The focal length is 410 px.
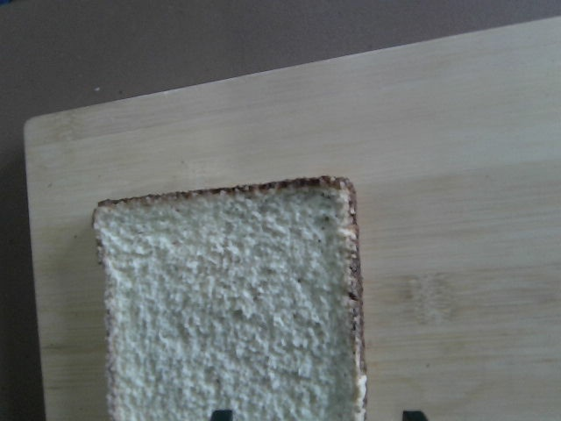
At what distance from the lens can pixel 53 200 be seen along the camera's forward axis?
0.196 m

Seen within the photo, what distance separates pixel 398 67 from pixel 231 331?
12.7 cm

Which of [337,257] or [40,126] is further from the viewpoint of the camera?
[40,126]

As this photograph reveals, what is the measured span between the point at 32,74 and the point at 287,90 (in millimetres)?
145

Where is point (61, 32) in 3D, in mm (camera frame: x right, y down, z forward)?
(-118, -95, 217)

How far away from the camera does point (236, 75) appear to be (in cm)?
19.2

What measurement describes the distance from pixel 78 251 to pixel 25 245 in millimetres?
42

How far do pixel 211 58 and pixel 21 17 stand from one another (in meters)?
0.118

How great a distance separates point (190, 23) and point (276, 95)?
6.4cm

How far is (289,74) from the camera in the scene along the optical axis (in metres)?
0.176

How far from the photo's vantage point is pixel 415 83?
166mm

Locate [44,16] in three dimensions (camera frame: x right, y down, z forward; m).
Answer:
(-0.129, -0.105, 0.219)

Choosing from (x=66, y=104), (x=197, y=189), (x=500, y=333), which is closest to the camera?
(x=500, y=333)

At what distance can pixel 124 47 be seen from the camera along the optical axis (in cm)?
20.8

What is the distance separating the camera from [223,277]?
163 mm

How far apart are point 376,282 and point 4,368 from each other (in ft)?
0.636

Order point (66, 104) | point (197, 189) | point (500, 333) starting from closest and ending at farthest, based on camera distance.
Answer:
point (500, 333), point (197, 189), point (66, 104)

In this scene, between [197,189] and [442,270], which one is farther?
[197,189]

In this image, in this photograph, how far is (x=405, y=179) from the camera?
16.4cm

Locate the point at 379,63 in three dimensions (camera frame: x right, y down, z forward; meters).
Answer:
(0.041, -0.061, 0.169)

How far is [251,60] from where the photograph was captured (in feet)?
0.623

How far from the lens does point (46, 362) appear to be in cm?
19.1

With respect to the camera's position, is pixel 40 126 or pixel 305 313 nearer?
pixel 305 313
